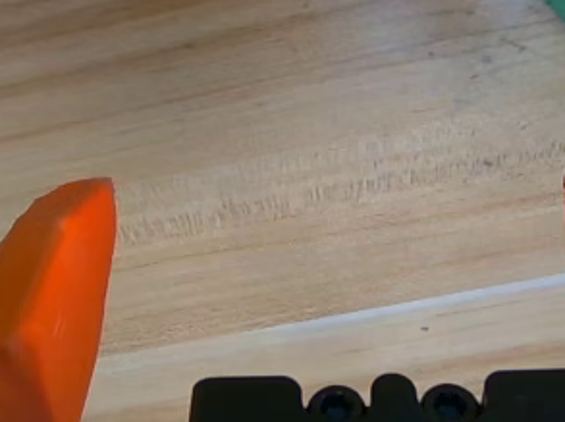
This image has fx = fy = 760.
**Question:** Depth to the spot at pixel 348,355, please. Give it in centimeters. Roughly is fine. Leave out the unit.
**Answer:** 24

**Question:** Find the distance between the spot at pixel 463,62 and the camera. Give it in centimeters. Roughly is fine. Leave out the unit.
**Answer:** 19

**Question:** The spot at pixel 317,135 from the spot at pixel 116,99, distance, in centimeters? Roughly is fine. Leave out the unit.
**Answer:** 5

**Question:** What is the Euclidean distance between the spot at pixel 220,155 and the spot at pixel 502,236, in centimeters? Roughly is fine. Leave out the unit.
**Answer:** 8

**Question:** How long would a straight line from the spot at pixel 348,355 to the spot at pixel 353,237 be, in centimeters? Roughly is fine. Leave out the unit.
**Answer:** 5

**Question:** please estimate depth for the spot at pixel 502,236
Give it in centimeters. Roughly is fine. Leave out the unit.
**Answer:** 22

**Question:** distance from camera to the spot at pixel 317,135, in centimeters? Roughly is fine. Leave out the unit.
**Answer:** 20

